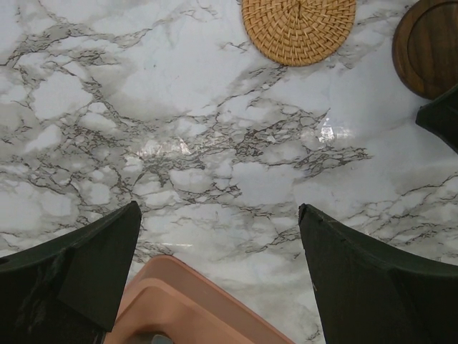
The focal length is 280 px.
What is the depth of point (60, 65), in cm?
25.8
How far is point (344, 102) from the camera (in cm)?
24.9
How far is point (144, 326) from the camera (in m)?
0.264
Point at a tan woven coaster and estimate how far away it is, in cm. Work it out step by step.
Position in the image: (296, 32)
Edges: (247, 32), (348, 32)
Size in pixels = 348 - 247 = 101 px
Physical size ≈ 8.7 cm
Distance from the camera = focal length × physical size / size in pixels = 280 × 8.7 / 101 = 24.1 cm
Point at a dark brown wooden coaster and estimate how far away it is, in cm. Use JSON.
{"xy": [425, 41], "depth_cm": 23.6}
